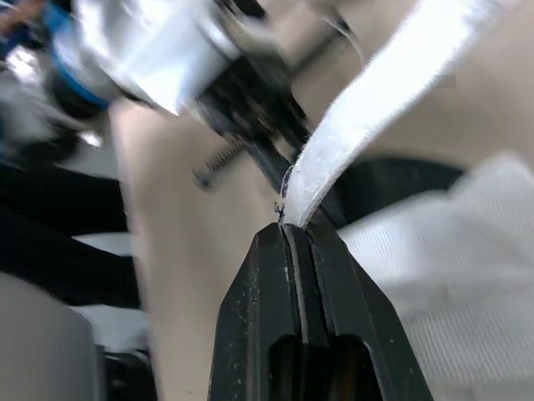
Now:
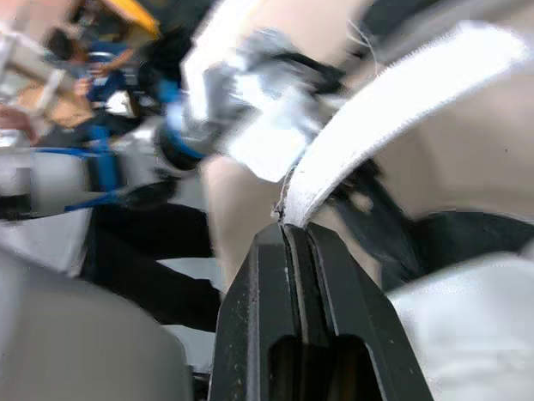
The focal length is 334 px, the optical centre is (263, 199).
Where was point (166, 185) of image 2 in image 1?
[63, 139]
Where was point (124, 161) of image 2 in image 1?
[3, 107]
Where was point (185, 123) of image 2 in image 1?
[78, 58]
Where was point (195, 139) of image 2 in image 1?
[92, 79]
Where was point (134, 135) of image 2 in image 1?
[18, 77]
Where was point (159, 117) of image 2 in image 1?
[49, 54]
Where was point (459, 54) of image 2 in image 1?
moved
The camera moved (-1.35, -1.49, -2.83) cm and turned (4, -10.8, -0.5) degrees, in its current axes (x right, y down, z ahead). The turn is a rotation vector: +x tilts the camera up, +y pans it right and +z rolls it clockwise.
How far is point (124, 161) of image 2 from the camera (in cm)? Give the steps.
Match in image 1: (3, 107)
Lens distortion: small
Corrected for the turn = (3, 107) rotated by (-4, 10.8, 0.5) degrees = (96, 139)
Disparity in x = 96 - 124 = -28 px
Pixels from centre = 96 - 263 = -167 px
Depth = (focal length · move right - pixels from centre · move ahead) / disparity = (334 · (-1.35) - (-167) · (-2.83)) / (-28) = (-450.9 - 472.61) / (-28) = -923.51 / (-28) = 33.0 cm
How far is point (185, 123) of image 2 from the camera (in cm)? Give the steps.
Match in image 1: (78, 58)
Lens distortion: small
Corrected for the turn = (78, 58) rotated by (-4, 10.8, 0.5) degrees = (158, 93)
Disparity in y = 93 - 123 = -30 px
Pixels from centre = 93 - 199 = -106 px
Depth = (focal length · move down - pixels from centre · move ahead) / disparity = (334 · (-1.49) - (-106) · (-2.83)) / (-30) = (-497.66 - 299.98) / (-30) = -797.64 / (-30) = 26.6 cm
